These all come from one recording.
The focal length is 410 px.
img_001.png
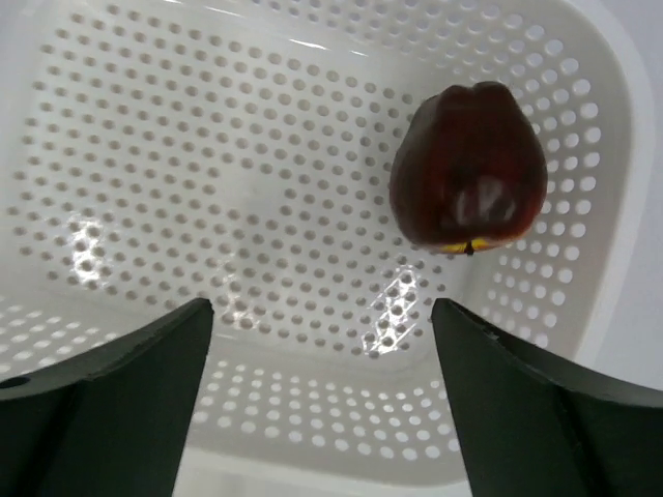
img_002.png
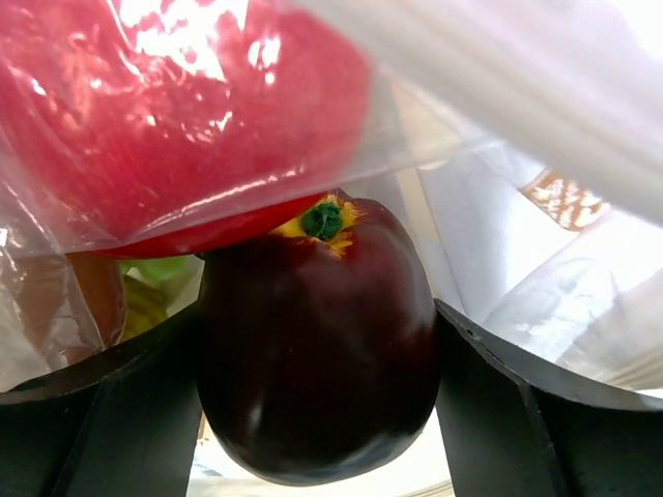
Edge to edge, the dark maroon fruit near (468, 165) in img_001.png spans seven centimetres.
